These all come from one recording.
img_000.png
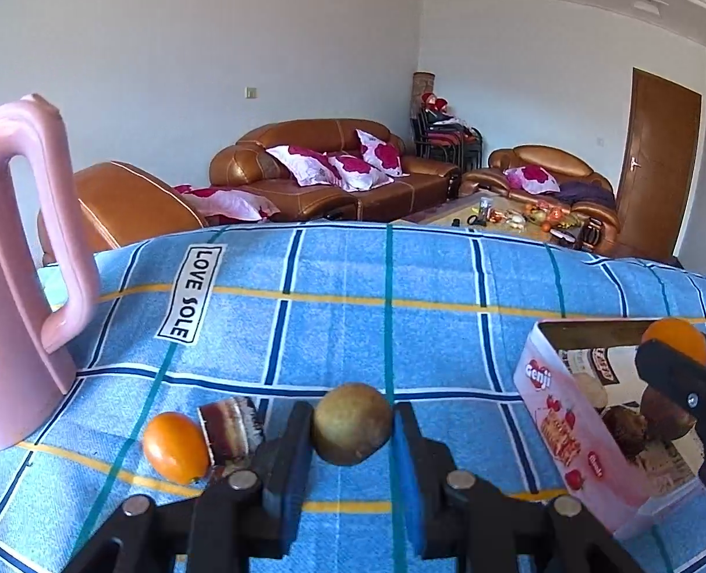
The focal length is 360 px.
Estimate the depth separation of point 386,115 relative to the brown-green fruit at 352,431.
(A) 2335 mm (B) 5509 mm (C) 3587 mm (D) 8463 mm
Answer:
C
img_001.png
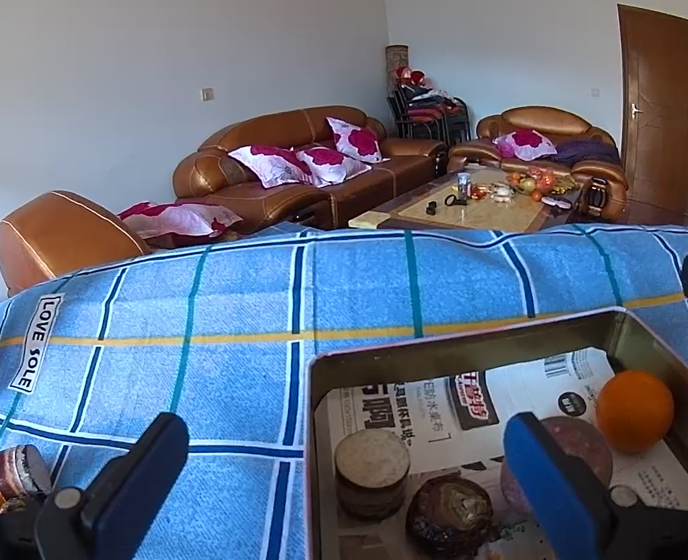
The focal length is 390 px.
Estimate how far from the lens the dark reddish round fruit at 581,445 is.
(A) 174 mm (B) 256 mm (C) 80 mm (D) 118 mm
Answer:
D
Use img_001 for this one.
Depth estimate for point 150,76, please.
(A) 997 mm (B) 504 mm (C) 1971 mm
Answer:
C
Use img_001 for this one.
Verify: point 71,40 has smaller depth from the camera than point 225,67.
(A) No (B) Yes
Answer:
B
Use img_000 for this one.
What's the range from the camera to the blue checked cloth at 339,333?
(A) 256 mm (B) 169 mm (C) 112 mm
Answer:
A
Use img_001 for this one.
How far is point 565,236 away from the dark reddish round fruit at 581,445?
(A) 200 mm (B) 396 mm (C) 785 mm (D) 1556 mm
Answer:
A
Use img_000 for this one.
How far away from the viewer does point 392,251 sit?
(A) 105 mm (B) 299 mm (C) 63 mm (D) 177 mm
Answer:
B
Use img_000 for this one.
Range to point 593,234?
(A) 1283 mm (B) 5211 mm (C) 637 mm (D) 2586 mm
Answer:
D
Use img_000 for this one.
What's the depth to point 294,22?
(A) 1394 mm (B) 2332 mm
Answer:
B
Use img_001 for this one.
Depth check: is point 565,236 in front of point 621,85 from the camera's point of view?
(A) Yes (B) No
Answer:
A
